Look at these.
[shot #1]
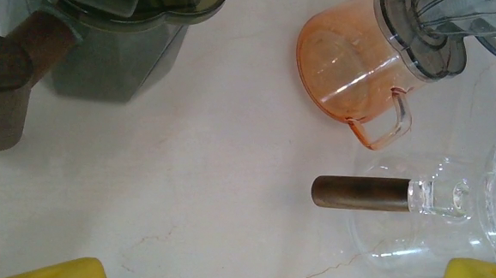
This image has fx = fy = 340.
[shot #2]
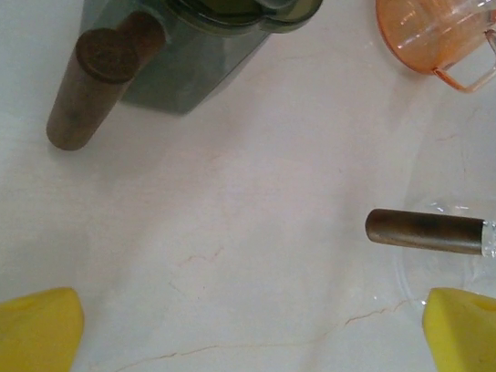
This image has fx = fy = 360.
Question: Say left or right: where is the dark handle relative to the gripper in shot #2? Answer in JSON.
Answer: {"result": "right"}

